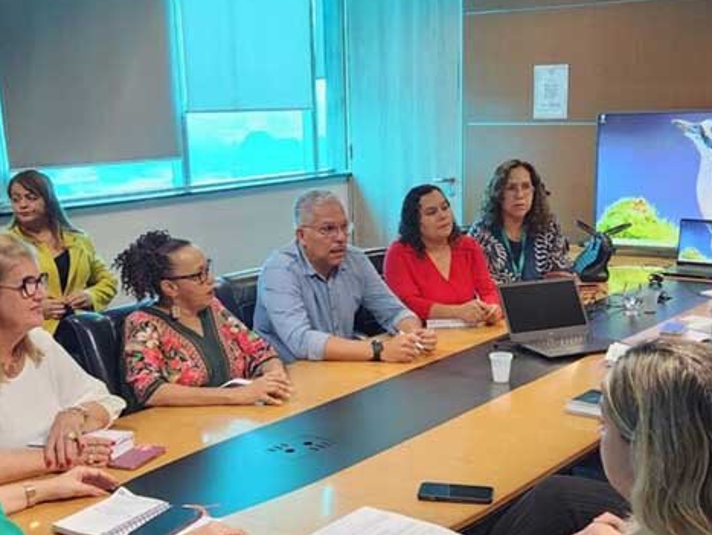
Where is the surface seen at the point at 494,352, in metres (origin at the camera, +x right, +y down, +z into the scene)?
(0.44, 0.27, 3.15)

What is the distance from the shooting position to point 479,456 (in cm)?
243

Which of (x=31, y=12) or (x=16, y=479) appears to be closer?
(x=16, y=479)

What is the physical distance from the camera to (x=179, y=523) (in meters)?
1.99

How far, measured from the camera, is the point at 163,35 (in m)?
6.18

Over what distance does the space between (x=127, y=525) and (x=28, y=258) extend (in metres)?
0.85

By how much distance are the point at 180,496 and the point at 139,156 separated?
4140 mm

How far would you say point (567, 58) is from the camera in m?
5.96

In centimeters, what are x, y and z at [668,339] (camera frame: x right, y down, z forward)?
(45, 10, 143)

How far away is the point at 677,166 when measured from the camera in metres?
5.49

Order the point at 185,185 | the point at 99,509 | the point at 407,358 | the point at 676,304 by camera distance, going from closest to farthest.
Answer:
1. the point at 99,509
2. the point at 407,358
3. the point at 676,304
4. the point at 185,185

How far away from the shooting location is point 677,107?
560 centimetres

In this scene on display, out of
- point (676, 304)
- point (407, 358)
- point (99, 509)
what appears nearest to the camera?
point (99, 509)

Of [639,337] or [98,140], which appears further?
[98,140]

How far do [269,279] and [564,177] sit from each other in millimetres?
2928

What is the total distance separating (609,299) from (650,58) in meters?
1.94

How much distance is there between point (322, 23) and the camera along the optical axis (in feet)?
23.8

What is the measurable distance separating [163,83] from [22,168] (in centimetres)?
111

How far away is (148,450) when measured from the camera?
2461mm

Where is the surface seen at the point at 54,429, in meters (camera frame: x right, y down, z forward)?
(-0.73, 0.39, 2.45)

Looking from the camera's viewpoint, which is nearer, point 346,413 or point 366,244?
point 346,413

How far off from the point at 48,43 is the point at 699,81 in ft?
11.5

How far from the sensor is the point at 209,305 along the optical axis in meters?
3.21
